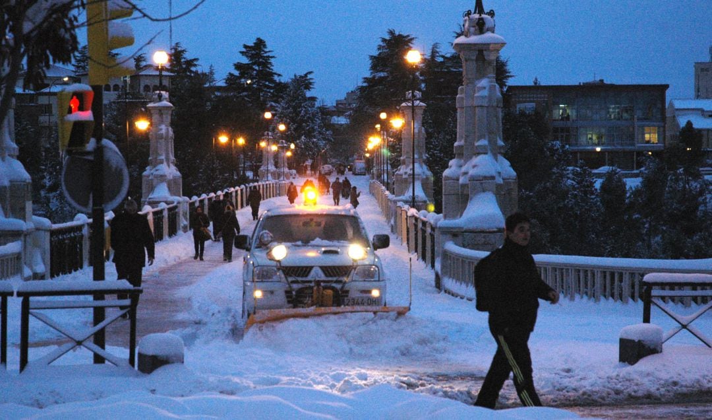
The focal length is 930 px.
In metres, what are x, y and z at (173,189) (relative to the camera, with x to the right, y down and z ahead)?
(-7.04, -0.80, 35.81)

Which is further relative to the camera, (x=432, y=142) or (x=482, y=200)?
(x=432, y=142)

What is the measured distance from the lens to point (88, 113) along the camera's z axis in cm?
848

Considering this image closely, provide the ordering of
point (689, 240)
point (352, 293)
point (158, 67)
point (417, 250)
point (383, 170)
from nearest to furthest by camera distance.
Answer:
1. point (352, 293)
2. point (417, 250)
3. point (158, 67)
4. point (689, 240)
5. point (383, 170)

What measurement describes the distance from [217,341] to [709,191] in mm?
57424

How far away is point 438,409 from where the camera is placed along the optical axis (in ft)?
21.7

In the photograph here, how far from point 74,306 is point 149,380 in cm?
92

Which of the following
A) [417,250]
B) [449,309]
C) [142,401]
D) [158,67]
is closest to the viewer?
[142,401]

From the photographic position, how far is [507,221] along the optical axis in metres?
7.10

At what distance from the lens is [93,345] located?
8.05 metres

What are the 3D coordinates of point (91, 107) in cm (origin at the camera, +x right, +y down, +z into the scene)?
(-246, -96, 864)

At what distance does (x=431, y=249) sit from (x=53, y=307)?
578 inches

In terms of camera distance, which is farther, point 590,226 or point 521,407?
point 590,226

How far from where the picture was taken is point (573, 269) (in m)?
14.4

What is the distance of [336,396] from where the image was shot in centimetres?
740

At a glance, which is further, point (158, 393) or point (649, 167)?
point (649, 167)

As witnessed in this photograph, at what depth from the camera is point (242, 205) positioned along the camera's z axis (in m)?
50.3

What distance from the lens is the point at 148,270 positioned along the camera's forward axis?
22156mm

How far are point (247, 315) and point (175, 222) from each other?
20.9 m

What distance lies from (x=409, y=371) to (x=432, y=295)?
8.15m

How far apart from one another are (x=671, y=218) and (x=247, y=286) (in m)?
54.1

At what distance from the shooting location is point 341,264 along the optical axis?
39.5ft

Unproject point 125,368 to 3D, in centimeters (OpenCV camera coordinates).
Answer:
(-203, 140, 817)
